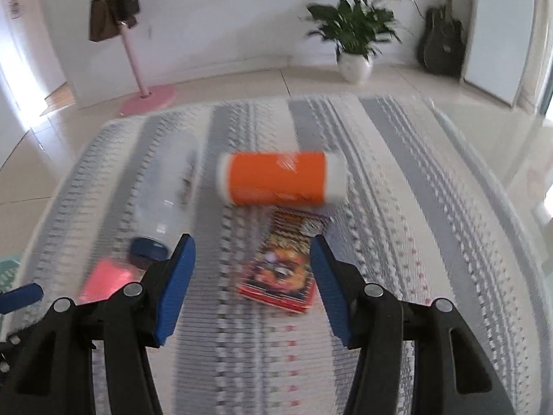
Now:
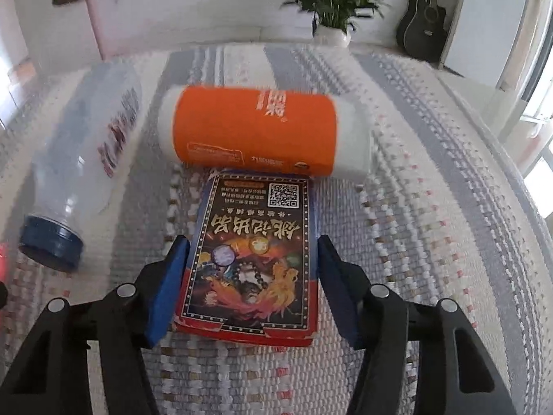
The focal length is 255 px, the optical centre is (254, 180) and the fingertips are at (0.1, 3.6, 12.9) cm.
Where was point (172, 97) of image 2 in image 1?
[224, 161]
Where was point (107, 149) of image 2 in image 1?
[180, 193]
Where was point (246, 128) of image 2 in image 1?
[273, 179]
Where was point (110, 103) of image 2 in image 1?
[179, 161]
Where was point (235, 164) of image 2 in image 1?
[265, 204]
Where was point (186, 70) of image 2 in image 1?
[227, 125]
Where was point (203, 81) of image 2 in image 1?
[241, 137]
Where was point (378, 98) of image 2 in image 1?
[375, 142]
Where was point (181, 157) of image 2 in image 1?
[233, 199]
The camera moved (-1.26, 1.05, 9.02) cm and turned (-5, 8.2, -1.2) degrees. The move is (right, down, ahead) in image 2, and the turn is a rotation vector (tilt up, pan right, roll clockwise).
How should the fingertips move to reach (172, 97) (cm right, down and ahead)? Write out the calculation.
Same point in image 1: (224, 161)
Lens distortion: too large to triangulate
Depth ≈ 13.7 cm
Right of the camera ≈ -4.8 cm
Down from the camera ≈ -4.8 cm
From the fingertips = (right, down, depth) − fingertips = (-4.8, -4.8, 13.7) − (0.1, 3.6, 12.9) = (-4.9, -8.4, 0.8) cm
Would closing now pinch that exact spot? no
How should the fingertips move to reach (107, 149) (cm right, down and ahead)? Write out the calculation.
Same point in image 1: (180, 193)
Lens distortion: too large to triangulate
Depth ≈ 13.8 cm
Right of the camera ≈ -9.2 cm
Down from the camera ≈ -1.9 cm
From the fingertips = (right, down, depth) − fingertips = (-9.2, -1.9, 13.8) − (0.1, 3.6, 12.9) = (-9.3, -5.5, 0.9) cm
Would closing now pinch that exact spot? no
